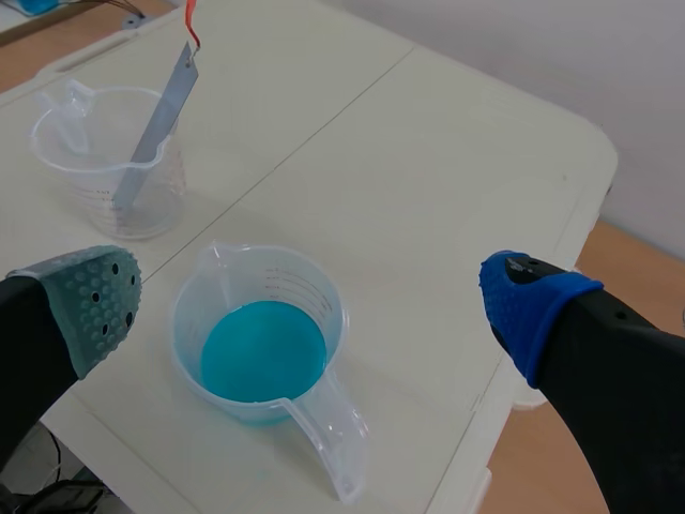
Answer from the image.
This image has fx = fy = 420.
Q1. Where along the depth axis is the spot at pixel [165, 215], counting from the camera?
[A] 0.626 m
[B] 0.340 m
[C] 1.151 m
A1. B

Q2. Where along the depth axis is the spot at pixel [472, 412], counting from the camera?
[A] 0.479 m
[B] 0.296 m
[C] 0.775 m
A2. B

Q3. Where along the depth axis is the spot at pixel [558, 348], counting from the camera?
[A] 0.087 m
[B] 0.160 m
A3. A

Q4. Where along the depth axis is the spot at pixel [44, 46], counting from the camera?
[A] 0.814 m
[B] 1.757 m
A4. A

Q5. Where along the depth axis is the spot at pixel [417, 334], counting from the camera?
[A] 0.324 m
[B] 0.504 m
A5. A

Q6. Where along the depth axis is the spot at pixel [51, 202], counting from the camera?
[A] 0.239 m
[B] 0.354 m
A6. B

